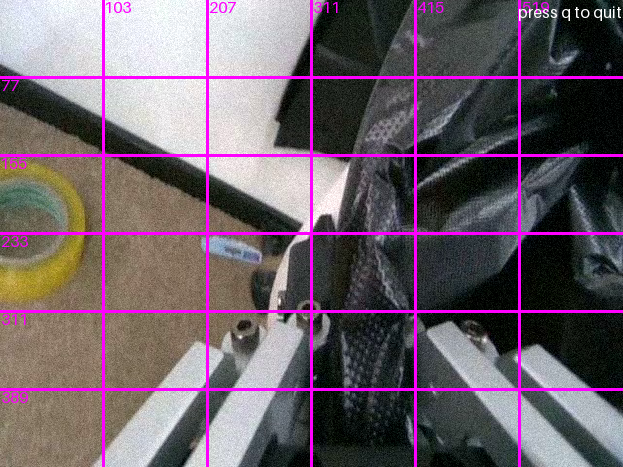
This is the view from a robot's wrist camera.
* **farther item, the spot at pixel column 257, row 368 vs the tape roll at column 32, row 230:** the tape roll at column 32, row 230
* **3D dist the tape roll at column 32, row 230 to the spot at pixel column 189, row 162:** 0.212 m
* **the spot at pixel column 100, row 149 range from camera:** 0.482 m
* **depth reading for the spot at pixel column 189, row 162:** 0.512 m
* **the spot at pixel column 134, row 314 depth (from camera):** 0.432 m
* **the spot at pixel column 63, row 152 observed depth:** 0.451 m
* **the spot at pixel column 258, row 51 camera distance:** 0.393 m
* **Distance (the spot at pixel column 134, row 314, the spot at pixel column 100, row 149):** 0.204 m
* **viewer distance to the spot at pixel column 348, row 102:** 0.388 m
